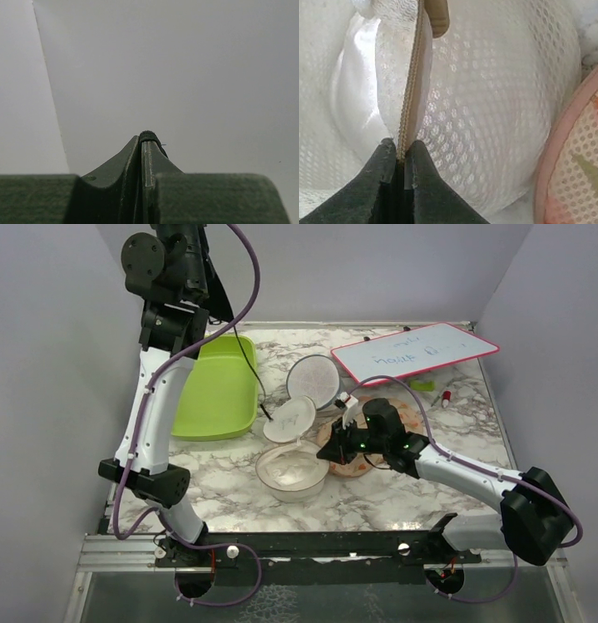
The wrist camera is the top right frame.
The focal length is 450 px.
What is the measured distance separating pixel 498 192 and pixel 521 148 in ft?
0.073

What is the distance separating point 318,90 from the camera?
0.243 metres

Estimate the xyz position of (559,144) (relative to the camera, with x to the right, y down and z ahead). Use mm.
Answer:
(48, 14, 202)

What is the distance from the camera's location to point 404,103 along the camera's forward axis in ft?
0.461

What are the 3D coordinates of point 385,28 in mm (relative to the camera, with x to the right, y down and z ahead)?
(-22, -29, 152)

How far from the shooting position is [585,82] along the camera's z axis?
0.201 m

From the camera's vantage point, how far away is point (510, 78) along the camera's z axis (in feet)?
0.638

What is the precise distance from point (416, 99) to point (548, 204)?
0.092 m

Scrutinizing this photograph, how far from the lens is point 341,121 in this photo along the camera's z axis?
240mm

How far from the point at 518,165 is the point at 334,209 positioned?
0.420 feet

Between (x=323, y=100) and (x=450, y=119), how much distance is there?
10.0 cm

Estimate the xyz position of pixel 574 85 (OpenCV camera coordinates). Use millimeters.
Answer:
(62, -13, 228)

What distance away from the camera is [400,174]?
0.115 metres

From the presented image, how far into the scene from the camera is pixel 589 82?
199mm

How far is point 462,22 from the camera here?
0.606ft

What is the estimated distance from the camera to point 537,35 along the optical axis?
0.214 meters

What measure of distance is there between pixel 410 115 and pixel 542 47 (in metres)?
0.098

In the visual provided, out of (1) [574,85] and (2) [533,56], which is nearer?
(2) [533,56]
